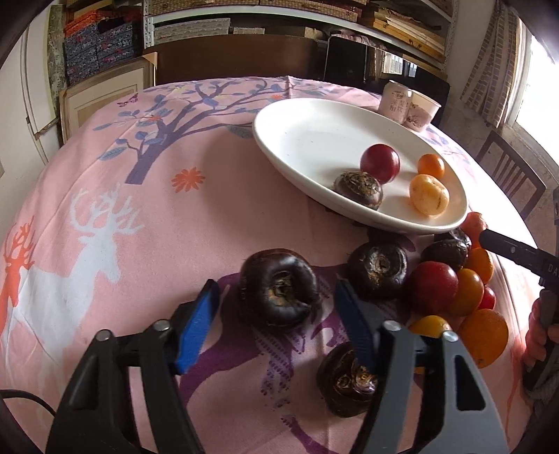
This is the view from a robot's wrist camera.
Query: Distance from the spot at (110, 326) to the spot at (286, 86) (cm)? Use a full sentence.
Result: The direct distance between the spot at (286, 86) and the spot at (110, 326) works out to 51.4 centimeters.
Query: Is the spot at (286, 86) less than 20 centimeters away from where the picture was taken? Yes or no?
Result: no
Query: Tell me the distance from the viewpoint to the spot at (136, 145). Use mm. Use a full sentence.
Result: The spot at (136, 145) lies at roughly 219 millimeters from the camera.
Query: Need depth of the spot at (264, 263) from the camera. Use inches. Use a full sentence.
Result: Looking through the camera, the spot at (264, 263) is about 4.1 inches away.
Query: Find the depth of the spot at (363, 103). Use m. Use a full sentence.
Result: The z-distance from the camera to the spot at (363, 103) is 0.418 meters.
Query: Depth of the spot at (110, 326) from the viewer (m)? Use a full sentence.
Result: The distance from the camera to the spot at (110, 326) is 0.095 meters.
